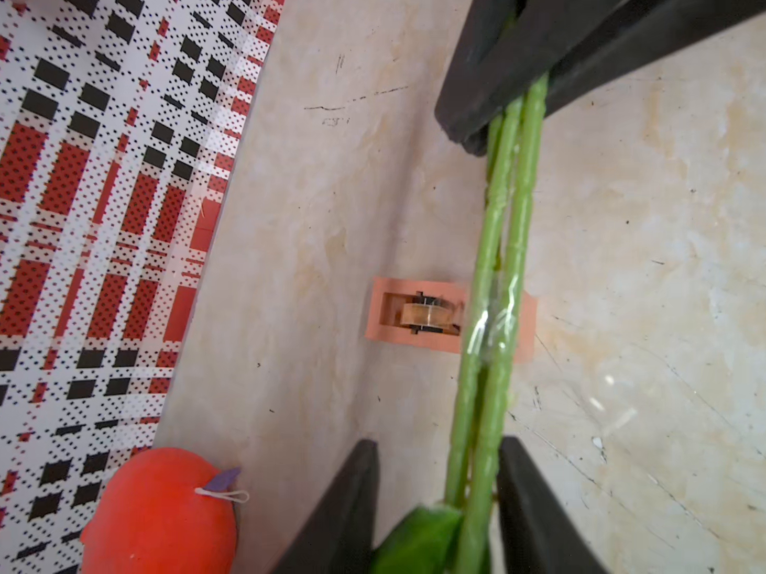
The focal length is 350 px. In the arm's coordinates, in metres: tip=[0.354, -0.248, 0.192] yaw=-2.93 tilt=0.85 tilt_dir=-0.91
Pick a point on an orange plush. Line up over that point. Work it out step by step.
Orange plush: at (162, 529)
Going straight down, the gripper lands at: (547, 398)
Offset right in the picture ≈ -0.284 m
Offset up in the picture ≈ -0.093 m
Picture right, in the arm's axes = (cos(yaw), sin(yaw)) = (cos(-2.93), sin(-2.93)) = (-0.978, -0.210)
Picture up, in the arm's axes = (-sin(yaw), cos(yaw)) = (0.210, -0.978)
Move = offset right · picture right + offset up · picture up = -0.284 · (-0.978, -0.210) + (-0.093) · (0.210, -0.978) = (0.258, 0.151) m
Target = tip + move = (0.354, -0.248) + (0.258, 0.151) = (0.612, -0.097) m
Length of the move = √(0.258² + 0.151²) = 0.299 m
Lined up already (within 0.02 m)? 0.299 ≥ 0.02, so no
